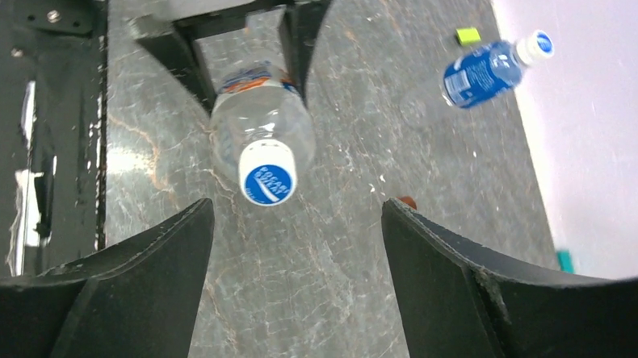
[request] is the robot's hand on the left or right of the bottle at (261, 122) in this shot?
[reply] right
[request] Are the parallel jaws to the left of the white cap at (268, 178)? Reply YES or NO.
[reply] NO
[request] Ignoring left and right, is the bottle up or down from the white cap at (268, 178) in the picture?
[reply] up
